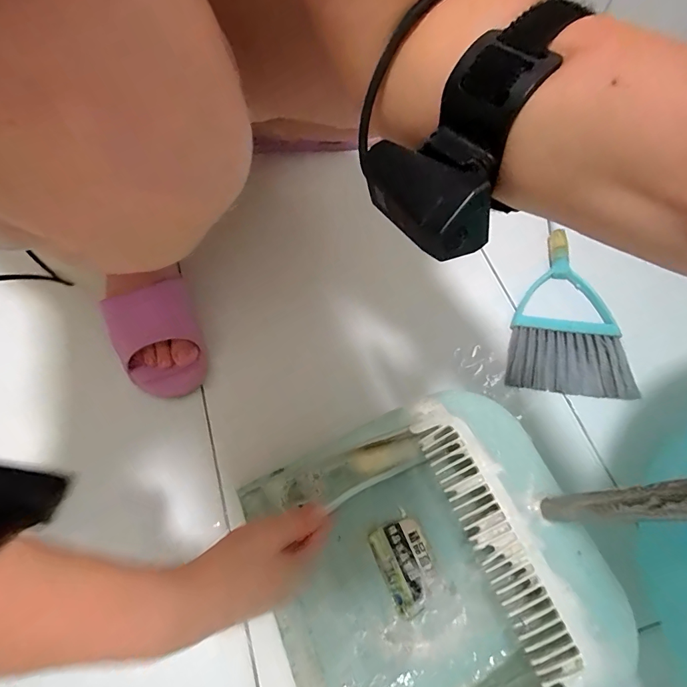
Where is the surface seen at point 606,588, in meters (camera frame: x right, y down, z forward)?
(0.195, 0.182, 0.293)

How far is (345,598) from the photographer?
0.370 m

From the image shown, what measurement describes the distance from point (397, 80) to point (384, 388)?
343mm

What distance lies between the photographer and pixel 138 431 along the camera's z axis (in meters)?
0.450

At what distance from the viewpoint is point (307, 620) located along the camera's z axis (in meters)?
0.360

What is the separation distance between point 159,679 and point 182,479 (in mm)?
172

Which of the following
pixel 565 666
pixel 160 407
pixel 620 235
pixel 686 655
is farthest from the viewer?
pixel 160 407

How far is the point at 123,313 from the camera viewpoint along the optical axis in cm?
46.7

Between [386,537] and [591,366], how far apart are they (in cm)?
30.5

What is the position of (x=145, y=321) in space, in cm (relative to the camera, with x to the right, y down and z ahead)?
(-23.5, -2.7, 46.9)

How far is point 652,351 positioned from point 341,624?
53.0 centimetres

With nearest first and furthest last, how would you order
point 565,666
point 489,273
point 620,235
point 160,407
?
point 620,235
point 565,666
point 160,407
point 489,273

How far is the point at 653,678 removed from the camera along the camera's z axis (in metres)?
0.346

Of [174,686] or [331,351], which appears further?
[331,351]

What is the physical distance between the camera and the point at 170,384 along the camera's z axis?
1.536ft

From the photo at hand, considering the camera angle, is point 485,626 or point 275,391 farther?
point 275,391

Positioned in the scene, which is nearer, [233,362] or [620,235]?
[620,235]

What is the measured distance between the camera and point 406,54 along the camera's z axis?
0.193m

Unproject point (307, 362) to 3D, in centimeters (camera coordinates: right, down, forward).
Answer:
(-4.6, 2.4, 50.3)

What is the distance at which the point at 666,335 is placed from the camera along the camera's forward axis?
52.3cm

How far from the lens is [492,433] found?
1.123 feet

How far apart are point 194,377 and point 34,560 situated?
276 millimetres

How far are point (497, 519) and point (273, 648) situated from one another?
0.240 m
